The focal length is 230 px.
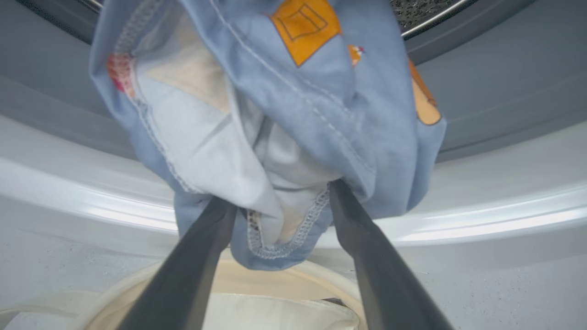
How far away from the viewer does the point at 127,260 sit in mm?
206

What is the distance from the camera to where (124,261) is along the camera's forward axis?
20.5cm

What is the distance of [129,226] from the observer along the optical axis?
0.188 meters

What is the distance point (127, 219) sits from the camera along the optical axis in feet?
0.607

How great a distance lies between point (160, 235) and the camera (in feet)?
0.639

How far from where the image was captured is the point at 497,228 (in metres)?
0.125

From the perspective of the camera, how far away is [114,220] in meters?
0.185
